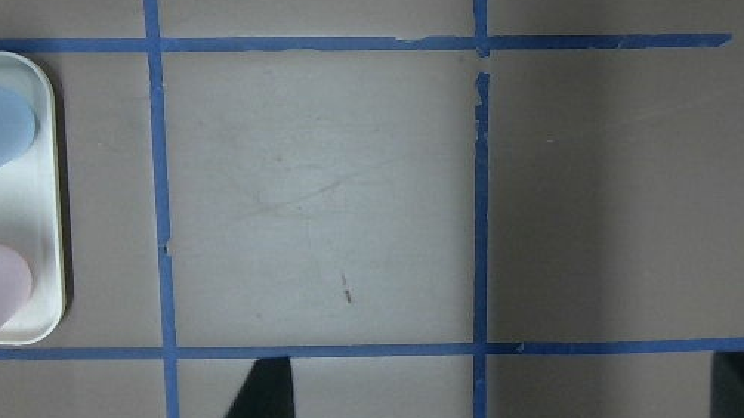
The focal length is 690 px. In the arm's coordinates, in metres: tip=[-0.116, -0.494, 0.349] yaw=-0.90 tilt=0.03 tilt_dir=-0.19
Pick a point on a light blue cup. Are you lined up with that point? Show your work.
Light blue cup: pixel (2, 123)
Where the gripper would land: (454, 154)
Error right in the picture ≈ -0.302 m
Error up in the picture ≈ 0.036 m
Picture right, in the arm's axes = (cos(yaw), sin(yaw)) = (cos(-0.90), sin(-0.90)) = (0.622, -0.783)
Picture up, in the arm's axes = (-sin(yaw), cos(yaw)) = (0.783, 0.622)
Move = error right * picture right + error up * picture up = -0.302 * (0.622, -0.783) + 0.036 * (0.783, 0.622) = (-0.160, 0.259) m
Goal = tip + move = (-0.116, -0.494) + (-0.160, 0.259) = (-0.276, -0.235) m
Length of the move = sqrt((-0.160)^2 + 0.259^2) = 0.304 m
Lined up (within 0.02 m)? 0.304 >= 0.02, so no
